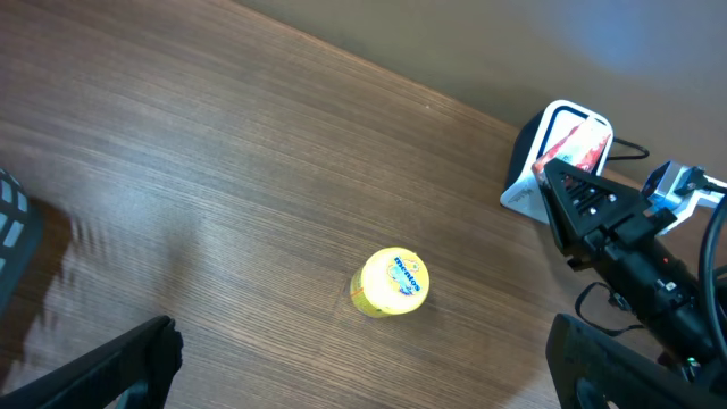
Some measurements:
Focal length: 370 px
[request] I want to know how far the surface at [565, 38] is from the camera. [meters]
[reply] 0.401 m.
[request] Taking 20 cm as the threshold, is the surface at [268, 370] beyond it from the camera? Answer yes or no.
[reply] Yes.
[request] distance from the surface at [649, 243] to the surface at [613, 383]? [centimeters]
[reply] 30.1 cm.
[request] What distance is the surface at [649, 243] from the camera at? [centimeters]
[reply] 30.4 cm.
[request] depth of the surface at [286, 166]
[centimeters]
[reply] 42.6 cm.
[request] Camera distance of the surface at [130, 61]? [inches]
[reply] 17.0 in.
